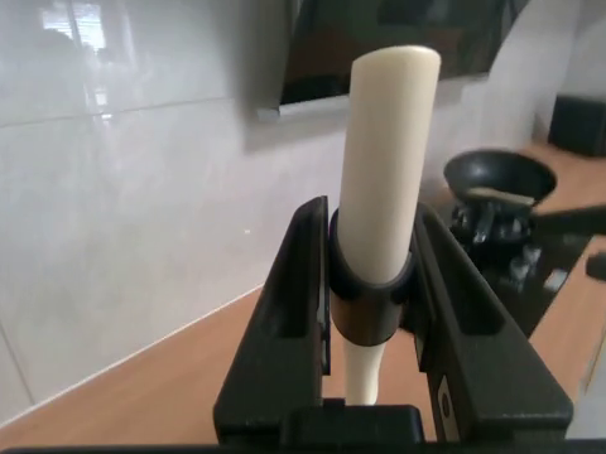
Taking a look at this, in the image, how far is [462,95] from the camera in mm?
1199

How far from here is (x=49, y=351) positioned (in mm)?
651

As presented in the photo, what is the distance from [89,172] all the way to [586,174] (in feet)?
5.095

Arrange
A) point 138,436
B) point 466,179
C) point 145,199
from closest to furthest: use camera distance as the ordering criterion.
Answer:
point 138,436
point 145,199
point 466,179

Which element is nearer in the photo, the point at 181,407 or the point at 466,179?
the point at 181,407

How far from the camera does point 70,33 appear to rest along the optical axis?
0.539 metres

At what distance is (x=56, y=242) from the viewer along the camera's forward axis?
23.88 inches

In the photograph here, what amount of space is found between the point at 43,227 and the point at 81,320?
0.558ft

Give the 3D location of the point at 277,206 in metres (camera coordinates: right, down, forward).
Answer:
(-0.054, -0.046, 0.912)

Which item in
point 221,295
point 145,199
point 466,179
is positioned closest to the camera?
point 145,199

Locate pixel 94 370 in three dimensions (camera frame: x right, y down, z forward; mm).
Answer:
(-348, 240, 706)

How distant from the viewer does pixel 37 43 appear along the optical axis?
1.702 ft

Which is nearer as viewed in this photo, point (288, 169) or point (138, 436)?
point (138, 436)

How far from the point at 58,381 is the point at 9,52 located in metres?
0.483

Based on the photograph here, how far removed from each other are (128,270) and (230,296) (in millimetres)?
247

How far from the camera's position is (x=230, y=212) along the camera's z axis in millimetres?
820

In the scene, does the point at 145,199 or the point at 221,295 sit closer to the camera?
the point at 145,199

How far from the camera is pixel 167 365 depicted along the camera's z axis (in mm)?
695

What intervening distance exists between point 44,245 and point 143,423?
11.27 inches

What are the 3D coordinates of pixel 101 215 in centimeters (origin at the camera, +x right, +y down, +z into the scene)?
(-30.1, -1.8, 63.9)

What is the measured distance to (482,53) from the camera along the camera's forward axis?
1056 mm

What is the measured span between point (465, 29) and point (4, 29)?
87.5 centimetres

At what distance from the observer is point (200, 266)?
0.807 meters
